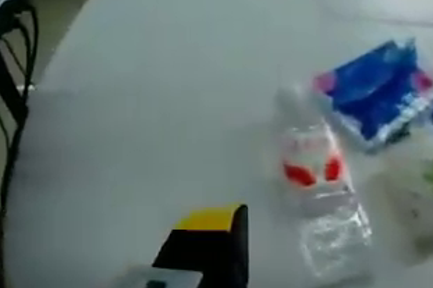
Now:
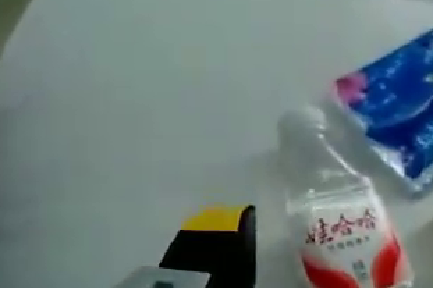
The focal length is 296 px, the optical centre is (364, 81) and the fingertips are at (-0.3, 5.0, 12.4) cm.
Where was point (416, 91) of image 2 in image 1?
[369, 81]
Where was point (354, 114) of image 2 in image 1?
[325, 96]
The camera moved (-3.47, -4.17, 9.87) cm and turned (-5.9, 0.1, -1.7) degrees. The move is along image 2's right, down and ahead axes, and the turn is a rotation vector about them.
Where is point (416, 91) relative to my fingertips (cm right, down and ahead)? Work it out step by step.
In image 1: (369, 81)
Lens distortion: small
Corrected for the turn = (369, 81) rotated by (5.9, -0.1, 1.7) degrees = (369, 51)
Shift in x = 369 - 416 = -47 px
Pixels from centre = 369 - 364 = 5 px
Depth = (focal length * move right - pixels from centre * move ahead) / shift = (296 * (-3.47) - 5 * 9.87) / (-47) = (-1027.12 - 49.35) / (-47) = -1076.47 / (-47) = 22.9 cm
Right of the camera = (x - centre x) * depth / focal length = (416 - 364) * 22.9 / 296 = 4.0 cm
Down from the camera = (y - centre y) * depth / focal length = (91 - 81) * 22.9 / 296 = 0.8 cm
Offset = (right, down, depth) - fingertips = (4.0, 0.8, 22.9) - (-0.3, 5.0, 12.4) = (4.3, -4.2, 10.5) cm
Would closing now pinch that exact spot? no
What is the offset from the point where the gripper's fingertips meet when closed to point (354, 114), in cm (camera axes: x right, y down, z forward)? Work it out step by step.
In image 1: (325, 96)
Lens distortion: small
Corrected for the turn = (325, 96) rotated by (5.9, -0.1, 1.7) degrees = (324, 64)
Shift in y = 64 - 114 = -50 px
Pixels from centre = 64 - 81 = -17 px
Depth = (focal length * move down - pixels from centre * move ahead) / shift = (296 * (-4.17) - (-17) * 9.87) / (-50) = (-1234.32 - (-167.79)) / (-50) = -1066.53 / (-50) = 21.3 cm
Right of the camera = (x - centre x) * depth / focal length = (354 - 364) * 21.3 / 296 = -0.7 cm
Down from the camera = (y - centre y) * depth / focal length = (114 - 81) * 21.3 / 296 = 2.4 cm
Offset = (right, down, depth) - fingertips = (-0.7, 2.4, 21.3) - (-0.3, 5.0, 12.4) = (-0.4, -2.6, 8.9) cm
Would closing now pinch that exact spot? no
